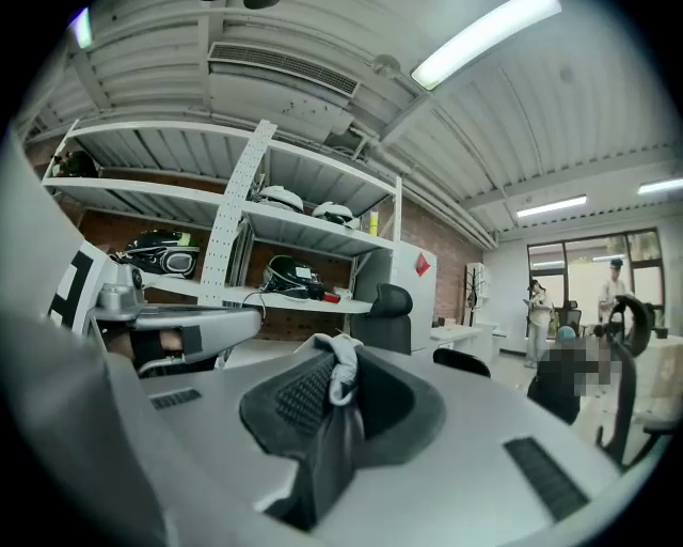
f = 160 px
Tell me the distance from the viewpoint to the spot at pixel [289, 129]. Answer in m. Roughly 1.219 m.
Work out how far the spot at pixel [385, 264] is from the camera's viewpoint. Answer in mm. 1186 mm.
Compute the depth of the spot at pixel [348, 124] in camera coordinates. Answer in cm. The camera is 114.8 cm from the spot at pixel [348, 124].
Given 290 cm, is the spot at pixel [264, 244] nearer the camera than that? yes
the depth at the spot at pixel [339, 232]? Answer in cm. Looks like 85.6 cm.
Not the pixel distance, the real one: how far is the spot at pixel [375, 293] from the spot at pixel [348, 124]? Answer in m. I get 1.502 m.
